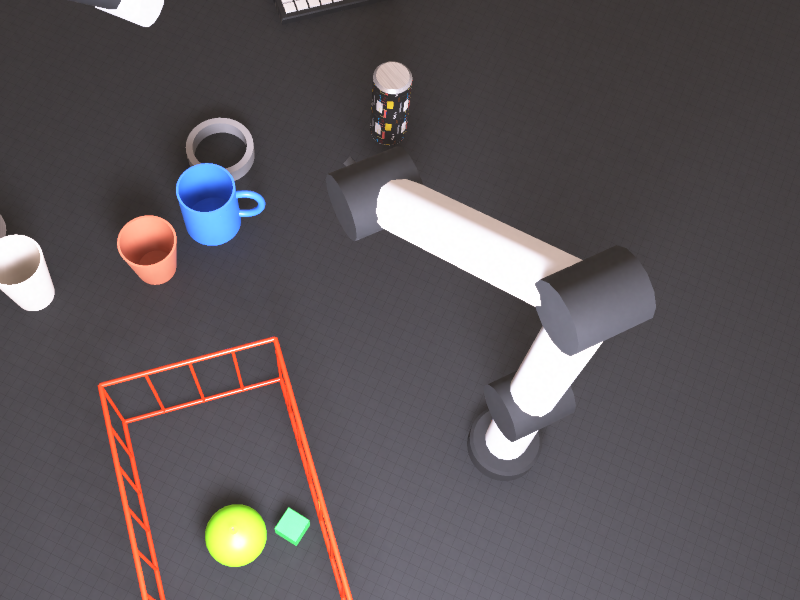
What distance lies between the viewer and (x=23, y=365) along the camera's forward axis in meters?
1.29

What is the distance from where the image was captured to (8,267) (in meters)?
1.29

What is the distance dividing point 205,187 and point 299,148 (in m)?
0.16

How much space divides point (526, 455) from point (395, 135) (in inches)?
19.50

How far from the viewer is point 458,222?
0.89 m

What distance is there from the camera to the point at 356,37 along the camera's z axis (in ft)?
5.02

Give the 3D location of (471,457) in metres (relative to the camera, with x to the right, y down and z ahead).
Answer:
(0.090, 0.199, 1.261)

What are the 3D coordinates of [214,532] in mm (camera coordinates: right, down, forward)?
(-215, 269, 1157)

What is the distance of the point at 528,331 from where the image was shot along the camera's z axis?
4.427 feet

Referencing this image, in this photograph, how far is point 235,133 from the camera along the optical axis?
1.44m

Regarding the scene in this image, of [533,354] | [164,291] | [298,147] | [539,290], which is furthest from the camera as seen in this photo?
[298,147]

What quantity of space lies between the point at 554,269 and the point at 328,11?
848mm

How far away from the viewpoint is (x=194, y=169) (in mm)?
1321

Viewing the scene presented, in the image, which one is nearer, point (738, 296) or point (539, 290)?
point (539, 290)

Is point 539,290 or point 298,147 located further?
point 298,147

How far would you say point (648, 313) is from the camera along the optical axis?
0.83m

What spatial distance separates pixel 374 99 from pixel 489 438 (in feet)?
1.61
